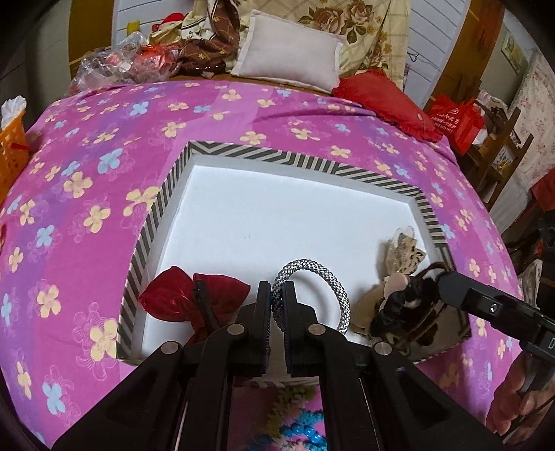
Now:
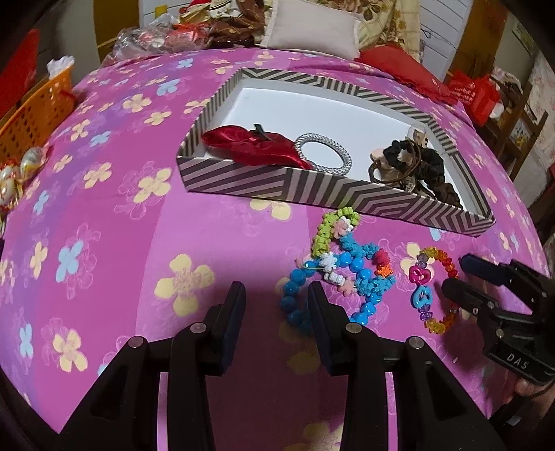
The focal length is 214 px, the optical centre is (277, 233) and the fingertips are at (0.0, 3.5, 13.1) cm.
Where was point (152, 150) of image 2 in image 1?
[95, 280]
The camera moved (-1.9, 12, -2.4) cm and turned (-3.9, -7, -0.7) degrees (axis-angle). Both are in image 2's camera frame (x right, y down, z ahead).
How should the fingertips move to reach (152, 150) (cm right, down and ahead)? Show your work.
Same point in image 1: (95, 280)
Lens distortion: too large to triangulate
Depth by eye ≈ 18.4 cm
Right of the camera ≈ -13.2 cm
Down from the camera ≈ -8.8 cm
From the fingertips = (right, down, depth) − fingertips = (-13.2, -8.8, 18.4) − (0.0, 3.5, 13.1) = (-13.2, -12.3, 5.3) cm
Between the fingers? no
